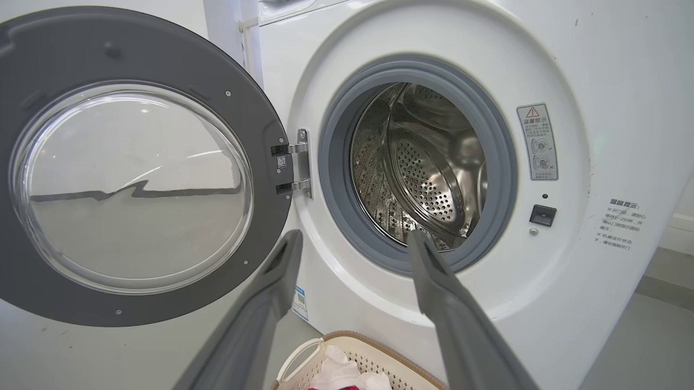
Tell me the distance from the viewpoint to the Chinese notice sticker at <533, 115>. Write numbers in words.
Eleven inches.

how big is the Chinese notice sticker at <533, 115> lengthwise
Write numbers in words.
Three inches.

